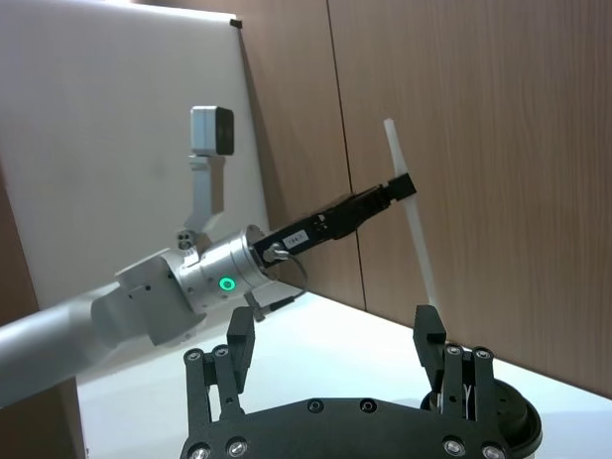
The surface at [467, 151] and the white wall at [109, 143] are 0.689 m apart.
Relative to the camera, the surface at [467, 151] sits at a depth of 0.516 m.
From where the picture was taken, the surface at [551, 285] is about 0.464 m away.
Seen from the camera, the white wall at [109, 143] lies at a depth of 0.805 m.
From the camera's viewpoint, the farther of the surface at [405, 232] and the surface at [246, 141] is the surface at [246, 141].
Relative to the camera, the surface at [483, 436] sits at a depth of 0.102 m.
The camera depth at the surface at [132, 24] is 0.807 m.
